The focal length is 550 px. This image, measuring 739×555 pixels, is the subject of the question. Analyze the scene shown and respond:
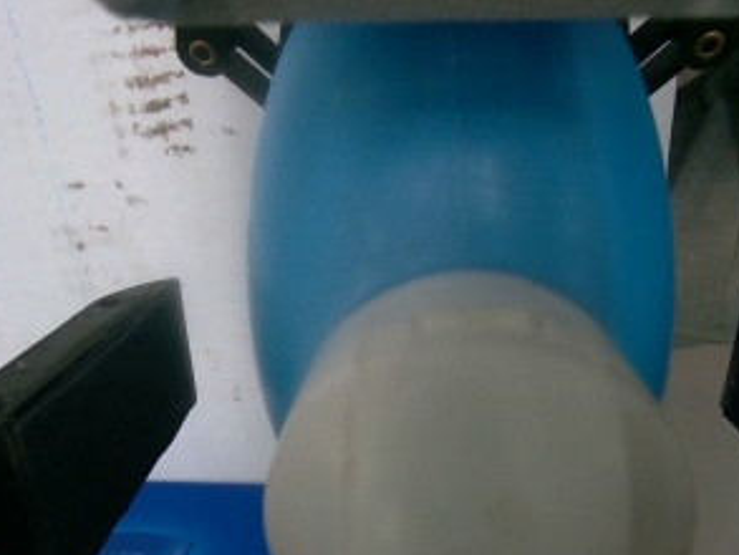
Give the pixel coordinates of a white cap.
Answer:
(477, 460)

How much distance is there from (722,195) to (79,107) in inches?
15.13

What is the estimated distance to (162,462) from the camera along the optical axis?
1.068 ft

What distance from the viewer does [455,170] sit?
69 mm

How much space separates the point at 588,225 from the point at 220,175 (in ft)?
0.74

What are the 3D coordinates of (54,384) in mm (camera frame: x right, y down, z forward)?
(-37, 13, 65)

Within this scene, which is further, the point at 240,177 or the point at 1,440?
the point at 240,177

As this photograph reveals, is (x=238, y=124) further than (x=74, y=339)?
Yes

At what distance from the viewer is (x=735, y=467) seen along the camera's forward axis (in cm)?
95.2

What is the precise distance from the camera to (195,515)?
11.84 inches

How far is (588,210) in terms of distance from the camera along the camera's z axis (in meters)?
0.07

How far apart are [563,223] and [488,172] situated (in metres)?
0.01

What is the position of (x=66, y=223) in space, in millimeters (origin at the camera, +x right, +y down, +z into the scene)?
(-154, -28, 286)

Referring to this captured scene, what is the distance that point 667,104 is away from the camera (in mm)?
233

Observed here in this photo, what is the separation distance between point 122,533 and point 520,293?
0.981 ft

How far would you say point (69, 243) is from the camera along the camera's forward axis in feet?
0.95

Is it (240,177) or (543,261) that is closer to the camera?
(543,261)

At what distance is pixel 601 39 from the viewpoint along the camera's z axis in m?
0.08
